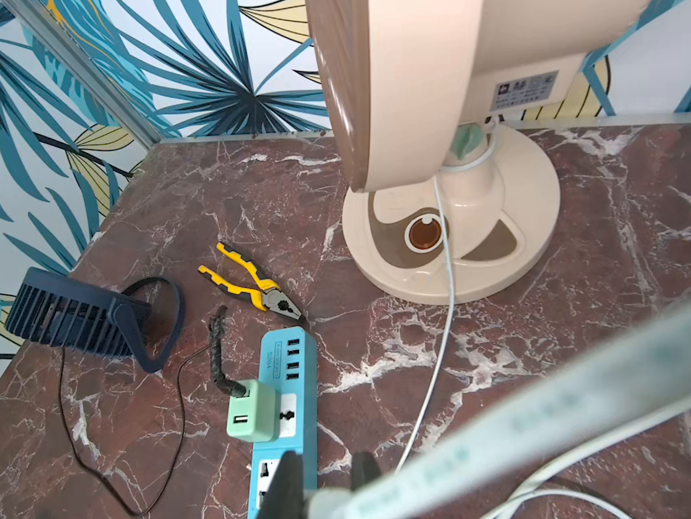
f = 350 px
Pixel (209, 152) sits 609 millimeters from the camera.
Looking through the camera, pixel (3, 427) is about 447 millimeters away.
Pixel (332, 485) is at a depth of 295 millimeters.
